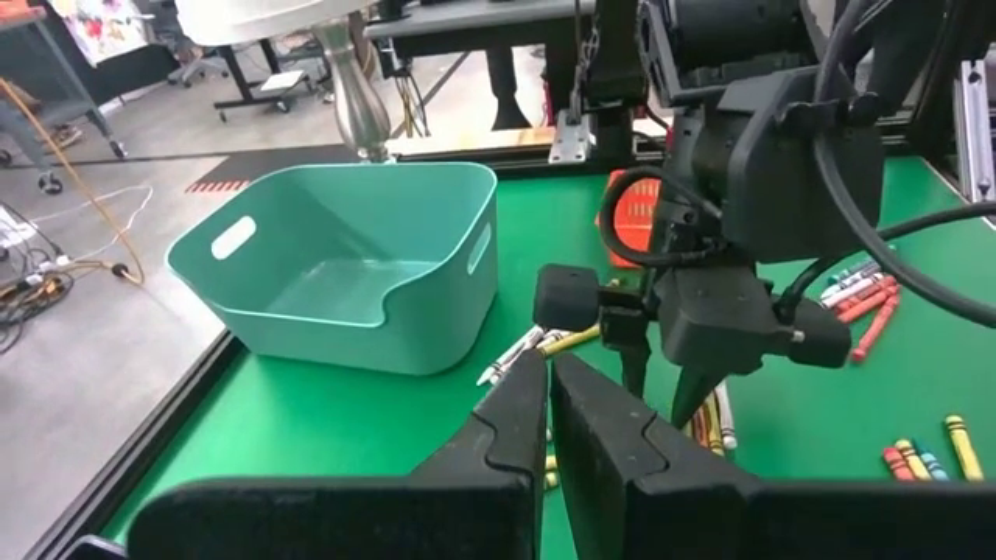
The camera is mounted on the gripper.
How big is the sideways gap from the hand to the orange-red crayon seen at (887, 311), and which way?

right by 299 mm

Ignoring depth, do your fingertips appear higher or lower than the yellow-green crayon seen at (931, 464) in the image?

higher

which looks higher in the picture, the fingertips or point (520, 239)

point (520, 239)

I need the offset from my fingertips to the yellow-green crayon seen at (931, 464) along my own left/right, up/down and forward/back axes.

right by 250 mm, then down by 151 mm, then forward by 153 mm

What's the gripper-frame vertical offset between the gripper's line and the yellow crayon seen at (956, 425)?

down by 139 mm

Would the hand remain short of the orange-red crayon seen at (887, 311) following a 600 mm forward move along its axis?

no

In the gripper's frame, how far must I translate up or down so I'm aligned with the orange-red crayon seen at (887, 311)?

down by 102 mm

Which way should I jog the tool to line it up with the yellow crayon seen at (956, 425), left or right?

right

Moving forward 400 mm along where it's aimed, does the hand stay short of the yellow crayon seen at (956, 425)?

no

